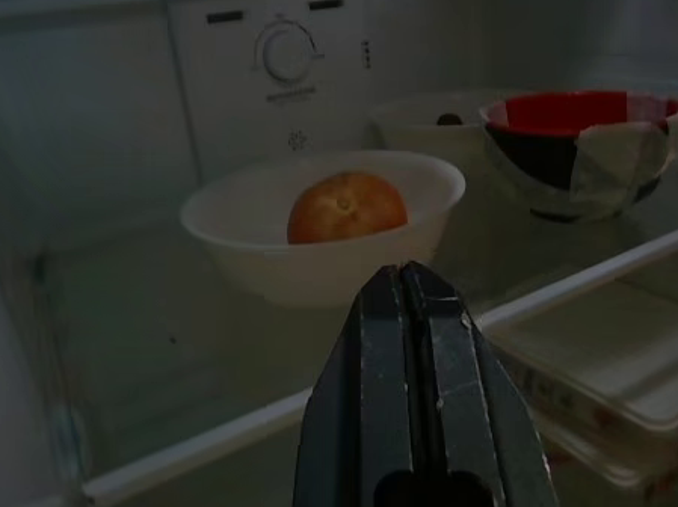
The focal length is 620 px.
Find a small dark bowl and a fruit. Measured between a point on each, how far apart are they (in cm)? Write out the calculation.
Small dark bowl: pixel (610, 144), depth ≈ 36.5 cm
Fruit: pixel (346, 205), depth ≈ 33.9 cm
Gap in the image plane ≈ 16.1 cm
Depth gap = 36.5 − 33.9 = 2.6 cm
Distance = √(gap in the image plane² + depth gap²) = √(16.1² + 2.6²) = 16.3 cm
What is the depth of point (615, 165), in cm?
37.3
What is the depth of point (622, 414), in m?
0.43
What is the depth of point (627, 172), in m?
0.38
